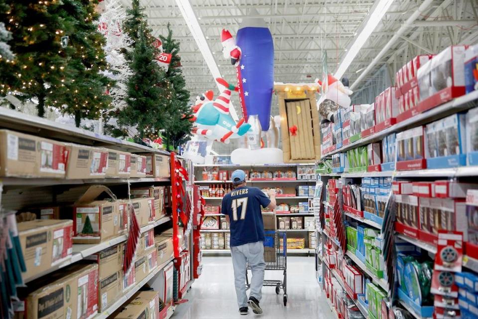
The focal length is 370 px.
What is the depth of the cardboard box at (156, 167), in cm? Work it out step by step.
Endpoints: (146, 165), (169, 165)
Physical span ≈ 25.6 cm
Span in pixels = 169 - 146 = 23 px
Depth = focal length × physical span / span in pixels = 370 × 25.6 / 23 = 411.8 cm
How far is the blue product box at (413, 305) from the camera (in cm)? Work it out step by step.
Endpoints: (398, 297), (432, 315)
Physical span ≈ 20.6 cm
Span in pixels = √((432 - 398)² + (315 - 297)²) = 38 px
Depth = focal length × physical span / span in pixels = 370 × 20.6 / 38 = 200.6 cm
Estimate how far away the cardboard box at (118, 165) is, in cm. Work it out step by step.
Endpoints: (118, 150), (118, 177)
Physical span ≈ 20.8 cm
Span in pixels = 177 - 150 = 27 px
Depth = focal length × physical span / span in pixels = 370 × 20.8 / 27 = 285.0 cm
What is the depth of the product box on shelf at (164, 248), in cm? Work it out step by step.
Endpoints: (161, 234), (163, 263)
Physical span ≈ 33.8 cm
Span in pixels = √((163 - 161)² + (263 - 234)²) = 29 px
Depth = focal length × physical span / span in pixels = 370 × 33.8 / 29 = 431.2 cm
